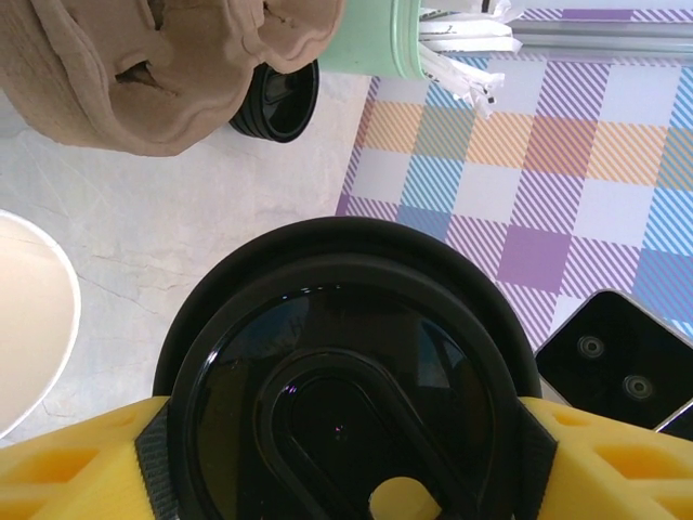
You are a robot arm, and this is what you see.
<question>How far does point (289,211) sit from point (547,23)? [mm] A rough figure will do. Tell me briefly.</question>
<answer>A straight line from point (547,23) to point (289,211) would be 487mm long.</answer>
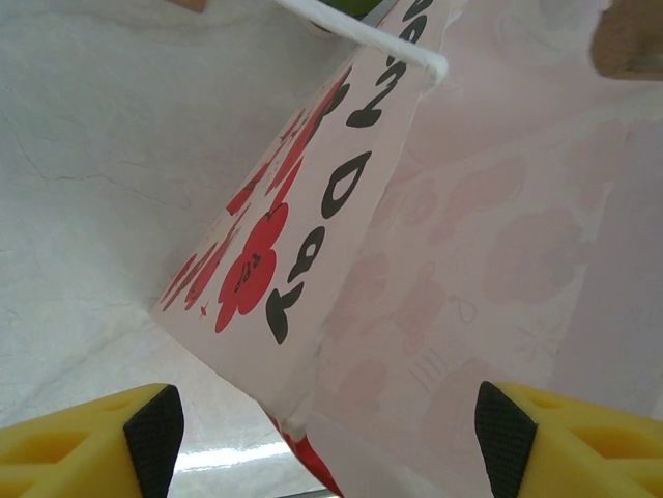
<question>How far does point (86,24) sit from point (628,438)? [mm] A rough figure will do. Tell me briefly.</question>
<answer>A straight line from point (628,438) to point (86,24) would be 368mm long.</answer>
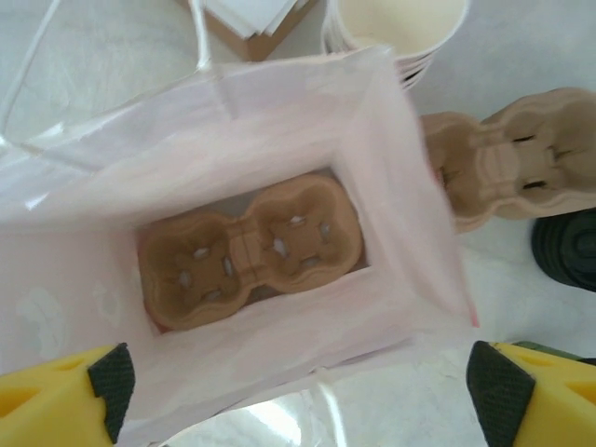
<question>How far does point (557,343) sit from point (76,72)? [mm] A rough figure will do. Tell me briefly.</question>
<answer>A straight line from point (76,72) to point (557,343) would be 605mm long.</answer>
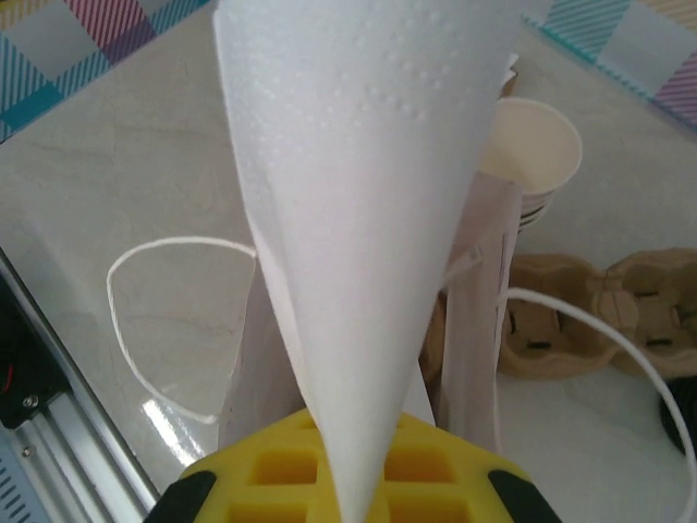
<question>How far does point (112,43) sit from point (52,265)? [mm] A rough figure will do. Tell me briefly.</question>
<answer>A straight line from point (52,265) to point (112,43) would be 366mm long.</answer>
